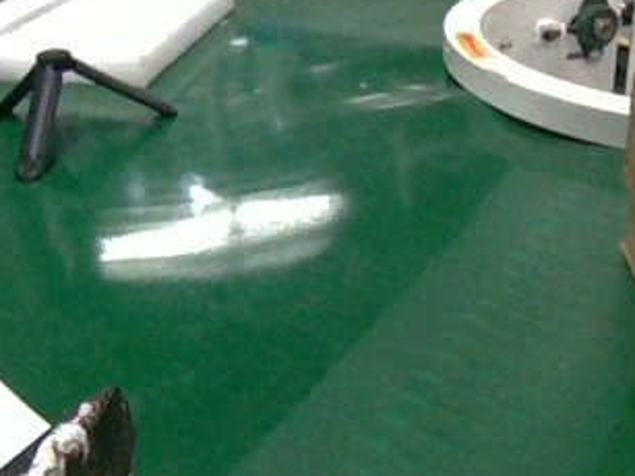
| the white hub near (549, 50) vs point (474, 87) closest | point (474, 87) |
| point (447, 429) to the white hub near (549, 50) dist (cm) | 79 |
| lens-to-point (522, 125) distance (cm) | 75 |
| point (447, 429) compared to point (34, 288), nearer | point (447, 429) |
